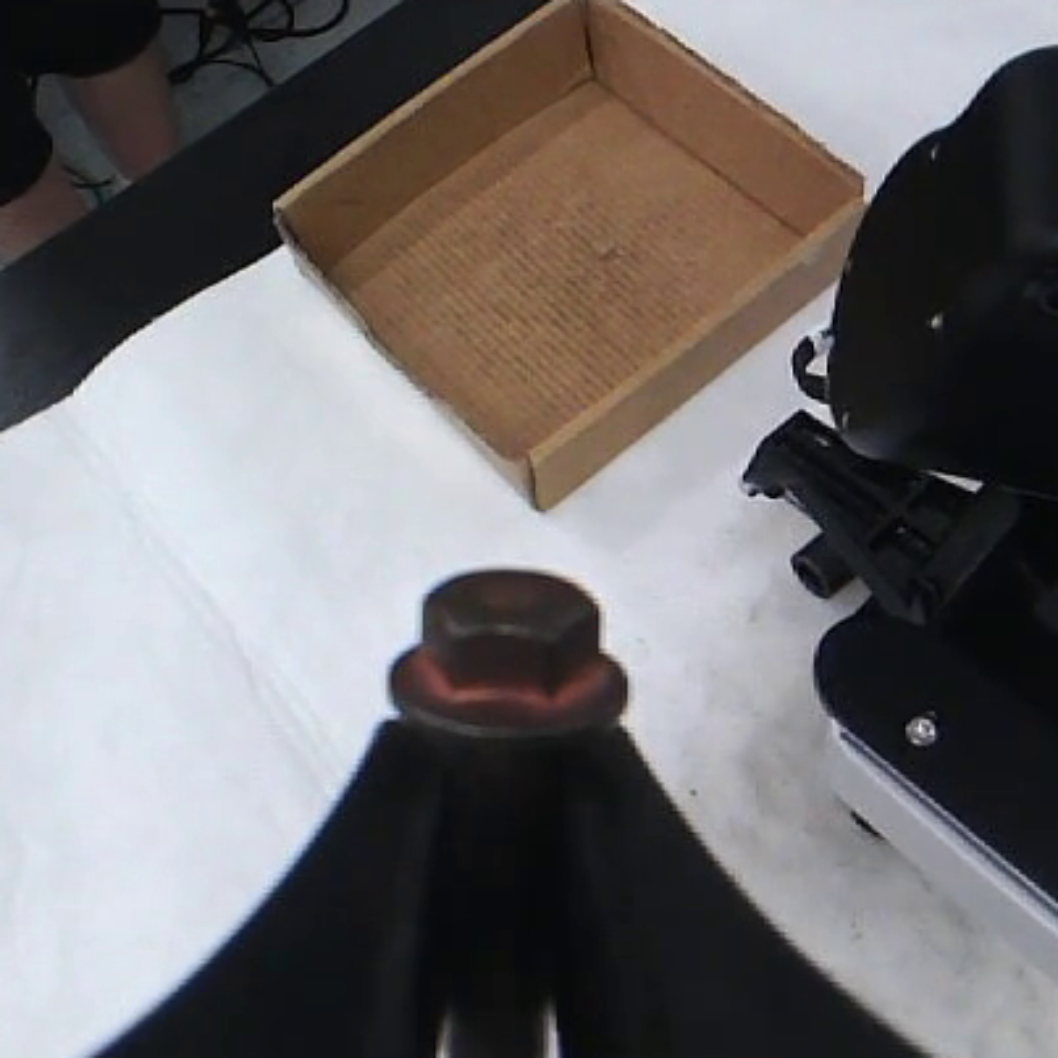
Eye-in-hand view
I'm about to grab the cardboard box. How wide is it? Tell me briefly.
I'd say 16.3cm.
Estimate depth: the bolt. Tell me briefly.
The bolt sits about 10.4cm away.
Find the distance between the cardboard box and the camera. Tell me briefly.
It's about 50.7cm away.
